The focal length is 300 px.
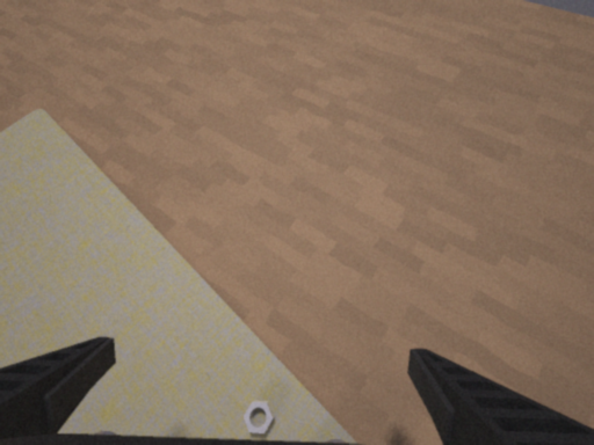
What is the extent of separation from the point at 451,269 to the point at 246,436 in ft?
0.47

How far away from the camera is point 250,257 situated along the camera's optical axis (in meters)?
0.19

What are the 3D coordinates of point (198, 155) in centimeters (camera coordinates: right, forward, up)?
(-7.6, 23.1, 5.1)

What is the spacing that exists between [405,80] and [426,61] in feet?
0.09

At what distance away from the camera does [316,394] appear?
0.513 ft

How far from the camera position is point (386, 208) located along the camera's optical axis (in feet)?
0.65

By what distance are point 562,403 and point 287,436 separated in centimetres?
13.5

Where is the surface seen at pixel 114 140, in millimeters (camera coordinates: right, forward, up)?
(-150, 245, 67)

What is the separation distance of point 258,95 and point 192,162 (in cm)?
8.1

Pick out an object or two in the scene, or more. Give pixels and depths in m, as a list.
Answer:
- nut [250,416]: 0.149 m

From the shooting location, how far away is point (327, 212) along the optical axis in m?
0.20

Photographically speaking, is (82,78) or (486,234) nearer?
(486,234)

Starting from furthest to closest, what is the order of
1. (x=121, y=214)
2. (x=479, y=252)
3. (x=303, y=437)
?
(x=121, y=214) > (x=479, y=252) > (x=303, y=437)

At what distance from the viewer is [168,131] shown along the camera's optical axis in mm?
244

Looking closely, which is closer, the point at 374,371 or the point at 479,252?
the point at 374,371

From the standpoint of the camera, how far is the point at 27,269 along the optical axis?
0.659ft

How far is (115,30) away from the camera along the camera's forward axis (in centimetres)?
31.1

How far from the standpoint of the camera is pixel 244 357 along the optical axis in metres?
0.17
